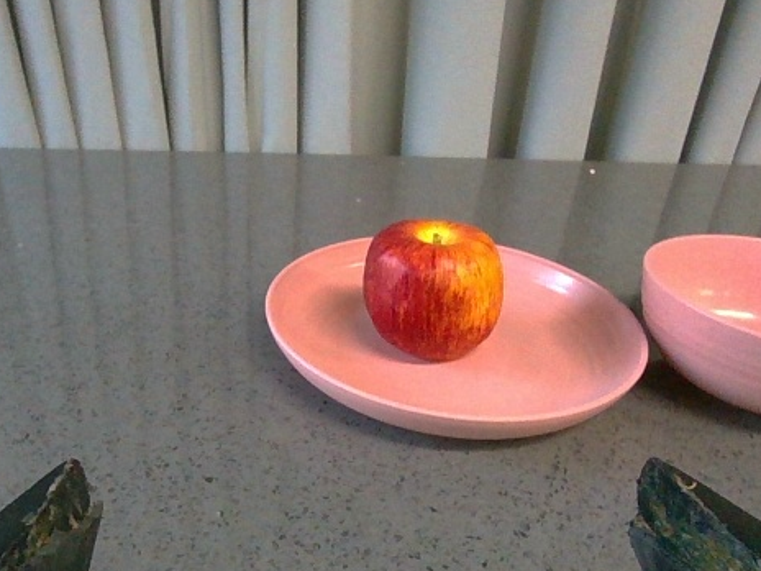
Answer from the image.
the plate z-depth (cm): 33
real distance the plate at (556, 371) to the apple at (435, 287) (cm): 8
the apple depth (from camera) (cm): 31
